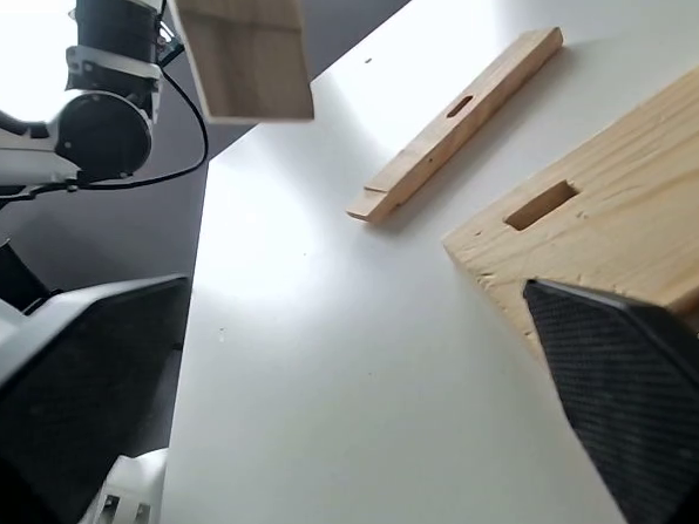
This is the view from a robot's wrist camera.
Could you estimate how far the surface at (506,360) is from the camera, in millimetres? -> 166 mm
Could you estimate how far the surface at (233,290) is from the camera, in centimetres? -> 35.9 cm
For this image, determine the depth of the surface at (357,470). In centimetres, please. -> 16.9 cm
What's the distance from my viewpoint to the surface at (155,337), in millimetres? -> 77 mm
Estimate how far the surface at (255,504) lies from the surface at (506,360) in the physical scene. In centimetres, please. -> 15.2 cm
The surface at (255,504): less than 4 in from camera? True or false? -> False
